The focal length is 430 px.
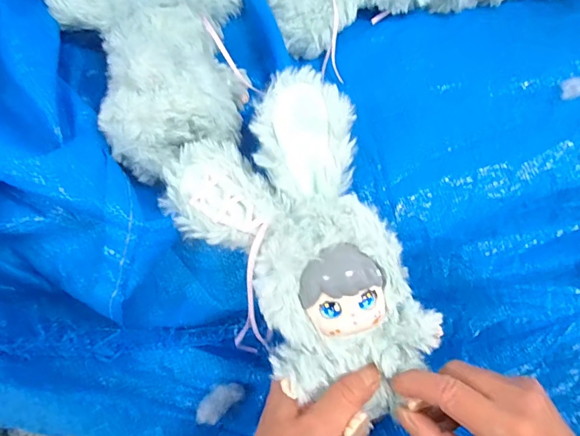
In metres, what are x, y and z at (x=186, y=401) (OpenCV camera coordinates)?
(-0.087, 0.154, 0.356)

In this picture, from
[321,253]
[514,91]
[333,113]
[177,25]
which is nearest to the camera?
[321,253]

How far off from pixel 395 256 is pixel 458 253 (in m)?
0.144

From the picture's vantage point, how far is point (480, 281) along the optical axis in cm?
38.4

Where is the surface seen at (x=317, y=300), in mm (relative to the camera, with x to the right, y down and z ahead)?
(16, 49, 257)

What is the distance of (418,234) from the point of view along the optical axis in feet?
1.087

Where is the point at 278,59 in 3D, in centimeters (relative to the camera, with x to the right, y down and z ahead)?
(-1.0, -12.8, 35.1)

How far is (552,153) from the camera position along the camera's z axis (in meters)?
0.336

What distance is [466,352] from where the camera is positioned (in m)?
0.414

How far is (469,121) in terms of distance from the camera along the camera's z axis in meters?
0.354

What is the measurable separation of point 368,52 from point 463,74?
0.083 meters

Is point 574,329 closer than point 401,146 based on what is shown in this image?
No

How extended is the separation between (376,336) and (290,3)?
290 millimetres

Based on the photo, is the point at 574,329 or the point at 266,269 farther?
the point at 574,329

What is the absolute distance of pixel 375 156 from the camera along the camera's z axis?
1.112 feet

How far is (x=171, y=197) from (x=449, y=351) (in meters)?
0.302

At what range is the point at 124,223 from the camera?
0.277 metres

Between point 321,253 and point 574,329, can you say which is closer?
point 321,253

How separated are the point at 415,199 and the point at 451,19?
0.199 meters

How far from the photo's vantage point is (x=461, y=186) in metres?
0.332

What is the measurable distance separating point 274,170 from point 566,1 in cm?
35.2

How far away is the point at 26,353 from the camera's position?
30.5cm

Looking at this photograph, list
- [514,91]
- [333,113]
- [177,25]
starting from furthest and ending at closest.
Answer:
[514,91] → [177,25] → [333,113]
